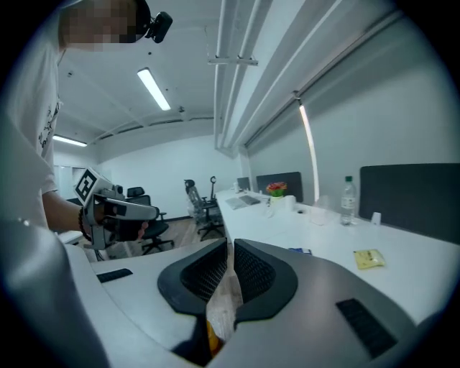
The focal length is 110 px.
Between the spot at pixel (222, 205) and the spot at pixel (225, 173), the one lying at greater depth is the spot at pixel (225, 173).
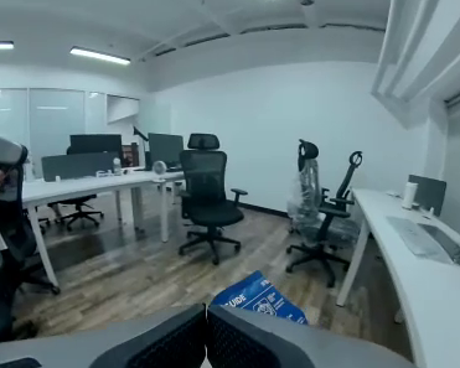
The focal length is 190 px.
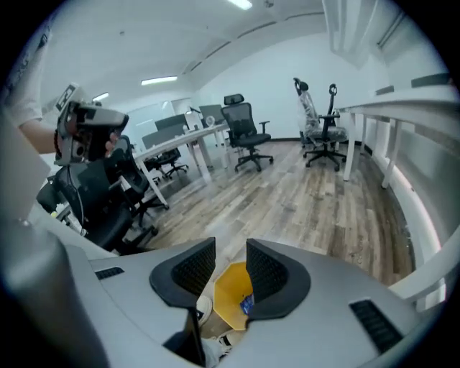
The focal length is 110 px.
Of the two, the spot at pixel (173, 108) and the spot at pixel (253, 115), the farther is the spot at pixel (173, 108).
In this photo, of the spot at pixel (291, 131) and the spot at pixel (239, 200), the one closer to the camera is the spot at pixel (239, 200).
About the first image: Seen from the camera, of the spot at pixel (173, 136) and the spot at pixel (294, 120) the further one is the spot at pixel (173, 136).
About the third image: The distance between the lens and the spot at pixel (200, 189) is 5.2 ft.
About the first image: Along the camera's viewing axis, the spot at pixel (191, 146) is 10.5 ft out.
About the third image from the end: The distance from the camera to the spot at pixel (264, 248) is 0.3 ft.
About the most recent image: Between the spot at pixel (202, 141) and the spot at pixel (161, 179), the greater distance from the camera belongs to the spot at pixel (161, 179).
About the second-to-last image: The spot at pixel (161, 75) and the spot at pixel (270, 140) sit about 10.8 ft from each other.
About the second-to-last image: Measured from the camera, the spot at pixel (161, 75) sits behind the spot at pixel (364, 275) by 9.1 ft.
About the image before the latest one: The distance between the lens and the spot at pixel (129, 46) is 12.0 ft.
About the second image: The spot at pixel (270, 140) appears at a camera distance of 10.3 ft.
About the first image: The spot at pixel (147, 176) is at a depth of 9.8 ft.
